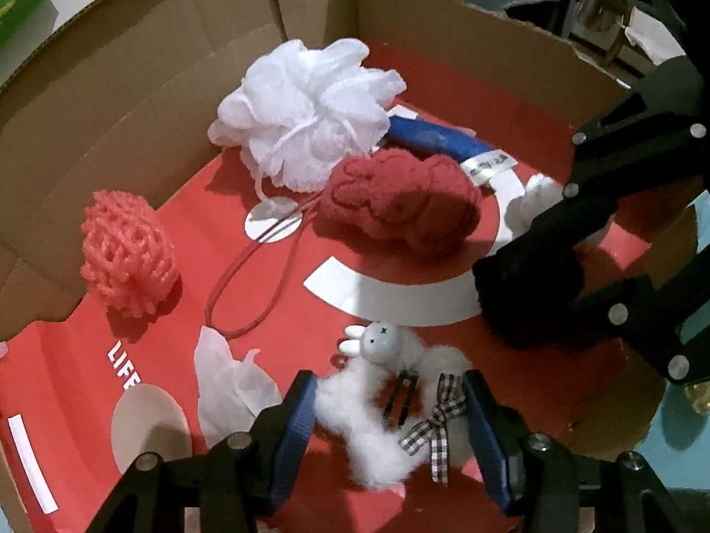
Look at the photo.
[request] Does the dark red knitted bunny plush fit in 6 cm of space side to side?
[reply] Yes.
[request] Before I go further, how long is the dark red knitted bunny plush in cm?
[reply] 6.8 cm.
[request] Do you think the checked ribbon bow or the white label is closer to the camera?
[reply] The checked ribbon bow.
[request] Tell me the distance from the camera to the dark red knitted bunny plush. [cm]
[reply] 13.0 cm.
